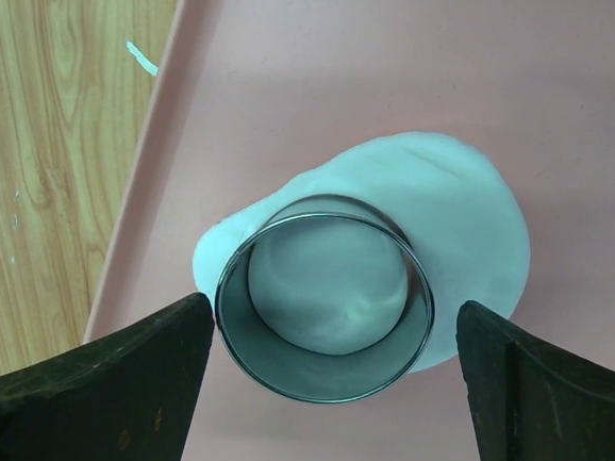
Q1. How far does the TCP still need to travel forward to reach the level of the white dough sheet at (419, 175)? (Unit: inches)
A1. 1.7

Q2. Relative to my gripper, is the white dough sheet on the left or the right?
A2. right

